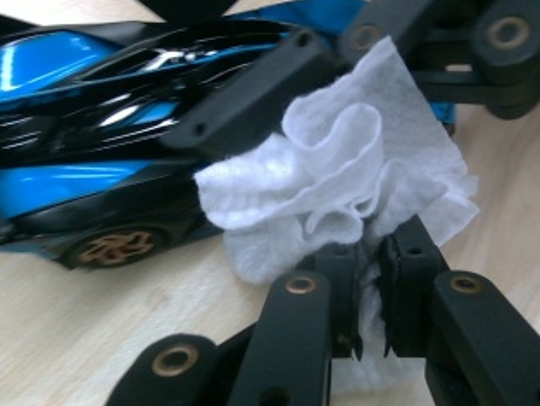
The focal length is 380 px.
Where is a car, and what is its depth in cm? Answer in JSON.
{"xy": [78, 190], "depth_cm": 8.4}
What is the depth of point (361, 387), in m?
0.09
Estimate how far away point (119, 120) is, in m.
0.09
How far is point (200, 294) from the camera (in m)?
0.10
